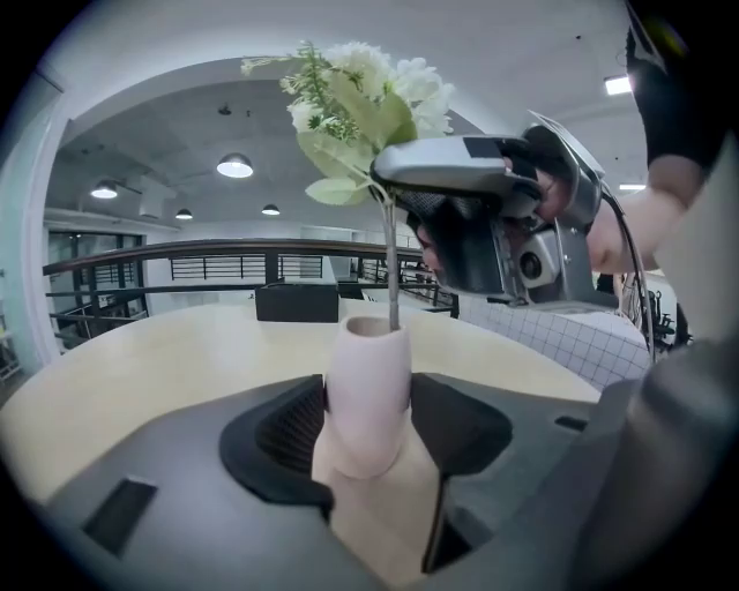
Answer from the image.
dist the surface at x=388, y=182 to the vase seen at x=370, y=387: 12.0 centimeters
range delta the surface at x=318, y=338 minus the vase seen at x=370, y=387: 25.9 centimeters
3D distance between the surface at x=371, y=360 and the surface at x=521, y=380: 30.0 centimeters
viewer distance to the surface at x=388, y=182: 9.8 centimeters
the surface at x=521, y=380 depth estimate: 21.5 centimeters
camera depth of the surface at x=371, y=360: 8.4 centimeters
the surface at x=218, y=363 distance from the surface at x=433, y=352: 37.3 centimeters
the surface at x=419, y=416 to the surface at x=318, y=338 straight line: 29.1 centimeters
